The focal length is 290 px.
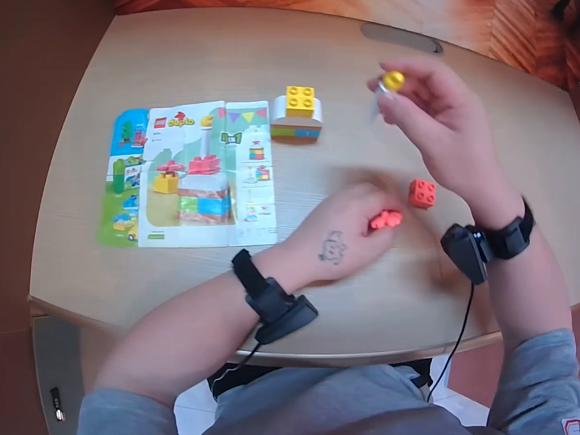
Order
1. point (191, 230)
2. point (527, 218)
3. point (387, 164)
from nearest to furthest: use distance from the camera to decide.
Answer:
1. point (527, 218)
2. point (191, 230)
3. point (387, 164)

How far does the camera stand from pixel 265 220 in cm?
34.9

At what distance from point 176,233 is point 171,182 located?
66mm

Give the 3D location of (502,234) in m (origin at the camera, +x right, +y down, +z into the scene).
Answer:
(0.189, 0.020, 0.206)

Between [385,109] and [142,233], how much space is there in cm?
31.0

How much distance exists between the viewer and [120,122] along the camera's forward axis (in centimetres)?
35.8

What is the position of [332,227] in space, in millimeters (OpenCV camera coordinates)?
(41, 10, 278)

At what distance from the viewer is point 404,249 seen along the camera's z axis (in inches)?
13.74

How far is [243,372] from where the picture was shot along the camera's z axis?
1.356ft

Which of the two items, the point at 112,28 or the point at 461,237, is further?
the point at 112,28

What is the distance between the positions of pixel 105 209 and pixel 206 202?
0.482ft

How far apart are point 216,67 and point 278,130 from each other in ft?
0.531

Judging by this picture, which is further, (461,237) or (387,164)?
(387,164)

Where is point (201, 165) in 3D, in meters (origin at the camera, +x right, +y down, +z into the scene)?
(-0.114, -0.066, 0.356)

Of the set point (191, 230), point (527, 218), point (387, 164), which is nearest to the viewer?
point (527, 218)

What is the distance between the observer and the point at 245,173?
0.358 m

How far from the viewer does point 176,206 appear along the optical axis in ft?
1.129

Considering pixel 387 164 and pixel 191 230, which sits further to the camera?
pixel 387 164

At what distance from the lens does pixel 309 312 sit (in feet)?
0.980

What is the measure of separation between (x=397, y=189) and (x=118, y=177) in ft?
1.262

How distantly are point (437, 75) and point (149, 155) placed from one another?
0.350m

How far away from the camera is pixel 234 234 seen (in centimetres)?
34.2

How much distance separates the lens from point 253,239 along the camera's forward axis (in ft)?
1.119
